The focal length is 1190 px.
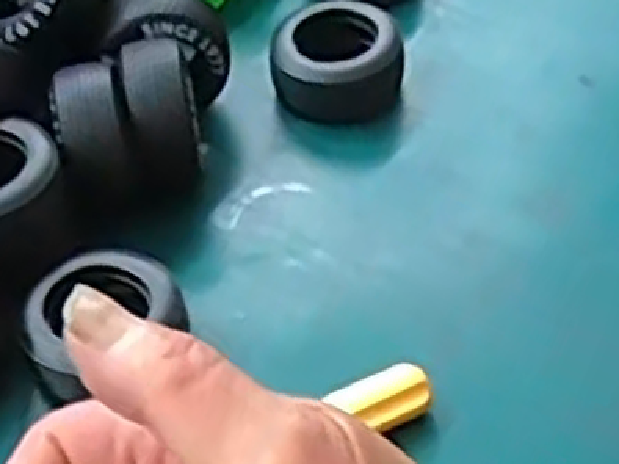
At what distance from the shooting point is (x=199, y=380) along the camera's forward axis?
0.227m

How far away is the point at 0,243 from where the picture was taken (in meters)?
0.370

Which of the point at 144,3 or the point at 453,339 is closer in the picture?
the point at 453,339

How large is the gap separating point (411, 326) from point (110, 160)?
111 millimetres

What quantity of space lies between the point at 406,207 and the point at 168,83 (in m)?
0.090

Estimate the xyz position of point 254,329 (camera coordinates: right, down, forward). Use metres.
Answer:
(-0.017, 0.031, 0.376)

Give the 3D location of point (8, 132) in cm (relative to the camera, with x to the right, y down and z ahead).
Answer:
(-9.5, -3.1, 38.4)

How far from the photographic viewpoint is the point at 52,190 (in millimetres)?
382

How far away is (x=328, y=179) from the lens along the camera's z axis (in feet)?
1.388

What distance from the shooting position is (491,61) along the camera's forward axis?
18.18 inches

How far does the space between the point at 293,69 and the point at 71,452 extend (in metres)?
0.217

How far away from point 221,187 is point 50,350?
0.103 meters

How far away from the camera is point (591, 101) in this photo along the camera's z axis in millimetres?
444

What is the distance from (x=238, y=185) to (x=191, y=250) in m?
0.035

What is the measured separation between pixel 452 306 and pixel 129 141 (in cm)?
11.7

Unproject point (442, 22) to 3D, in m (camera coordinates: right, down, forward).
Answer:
(0.054, -0.083, 0.482)

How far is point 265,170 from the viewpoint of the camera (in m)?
0.429

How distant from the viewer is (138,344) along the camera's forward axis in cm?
22.9

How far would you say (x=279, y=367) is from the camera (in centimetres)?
36.7
